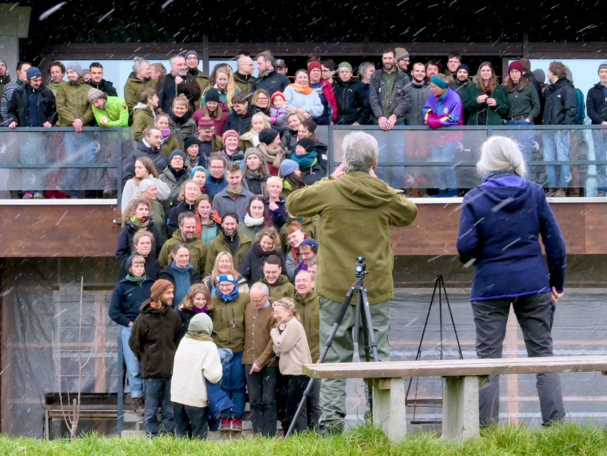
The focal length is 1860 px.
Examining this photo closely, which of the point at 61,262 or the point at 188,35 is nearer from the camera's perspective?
the point at 61,262

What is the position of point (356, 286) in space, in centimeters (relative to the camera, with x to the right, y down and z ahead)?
(32, 35, 1116)

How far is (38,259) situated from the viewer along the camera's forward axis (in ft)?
83.7

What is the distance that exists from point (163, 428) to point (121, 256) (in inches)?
131

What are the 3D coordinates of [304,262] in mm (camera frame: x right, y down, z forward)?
(6, 344, 18453)

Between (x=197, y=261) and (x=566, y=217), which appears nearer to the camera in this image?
(x=197, y=261)

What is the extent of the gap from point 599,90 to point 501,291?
1361cm

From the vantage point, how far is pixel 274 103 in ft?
73.6

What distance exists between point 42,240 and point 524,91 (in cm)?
639

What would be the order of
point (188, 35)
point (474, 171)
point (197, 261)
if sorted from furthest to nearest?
point (188, 35) → point (474, 171) → point (197, 261)

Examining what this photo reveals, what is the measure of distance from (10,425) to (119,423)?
393 centimetres

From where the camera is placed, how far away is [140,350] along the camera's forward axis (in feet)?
57.1

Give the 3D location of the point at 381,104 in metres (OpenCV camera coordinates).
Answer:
(1.00, -1.57, 23.74)

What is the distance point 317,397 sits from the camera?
17.3 metres

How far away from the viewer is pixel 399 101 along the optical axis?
23.2m

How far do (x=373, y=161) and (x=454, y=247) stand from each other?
1160 centimetres

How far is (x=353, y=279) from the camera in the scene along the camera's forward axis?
11506 mm

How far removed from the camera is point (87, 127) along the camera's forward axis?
22.7m

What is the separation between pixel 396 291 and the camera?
25.5 m

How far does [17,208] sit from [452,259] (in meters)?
6.36

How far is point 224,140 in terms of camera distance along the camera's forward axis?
21.2 metres

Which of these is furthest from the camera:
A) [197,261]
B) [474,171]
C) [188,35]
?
[188,35]

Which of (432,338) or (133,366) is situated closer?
(133,366)
